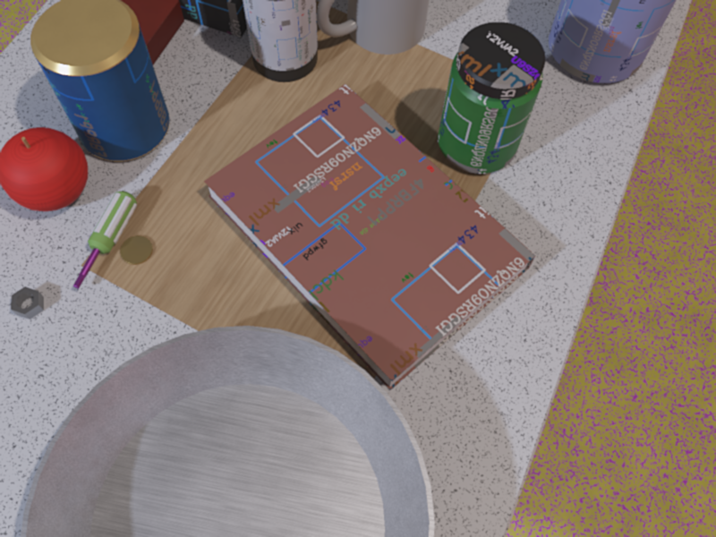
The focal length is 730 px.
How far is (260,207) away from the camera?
1.796 feet

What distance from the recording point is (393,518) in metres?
0.461

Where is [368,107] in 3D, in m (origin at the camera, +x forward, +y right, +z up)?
(0.590, 0.008, 0.129)

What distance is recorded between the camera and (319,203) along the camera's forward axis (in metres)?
0.550

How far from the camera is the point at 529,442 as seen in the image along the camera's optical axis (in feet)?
1.631

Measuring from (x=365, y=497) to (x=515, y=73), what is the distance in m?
0.299

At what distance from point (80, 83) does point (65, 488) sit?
10.46 inches

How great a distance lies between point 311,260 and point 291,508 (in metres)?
0.170

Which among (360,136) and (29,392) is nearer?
(29,392)

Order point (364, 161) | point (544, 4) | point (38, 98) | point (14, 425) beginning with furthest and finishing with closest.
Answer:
1. point (544, 4)
2. point (38, 98)
3. point (364, 161)
4. point (14, 425)

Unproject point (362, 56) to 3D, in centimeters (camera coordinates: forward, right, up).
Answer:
(64.1, 0.4, 18.5)

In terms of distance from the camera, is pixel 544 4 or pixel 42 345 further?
pixel 544 4

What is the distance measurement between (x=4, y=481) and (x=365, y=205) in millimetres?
309

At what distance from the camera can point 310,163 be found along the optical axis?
56.5 cm

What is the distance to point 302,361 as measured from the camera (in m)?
0.488

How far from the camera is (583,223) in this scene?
1.879 ft

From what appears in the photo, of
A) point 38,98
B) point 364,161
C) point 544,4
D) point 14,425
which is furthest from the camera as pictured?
point 544,4

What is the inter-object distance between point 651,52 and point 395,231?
30.5cm

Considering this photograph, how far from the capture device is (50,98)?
0.615 metres

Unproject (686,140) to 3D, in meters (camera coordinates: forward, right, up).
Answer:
(1.437, 0.642, 0.251)

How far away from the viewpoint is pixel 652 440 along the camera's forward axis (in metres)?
1.177

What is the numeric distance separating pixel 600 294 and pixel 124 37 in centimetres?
100.1
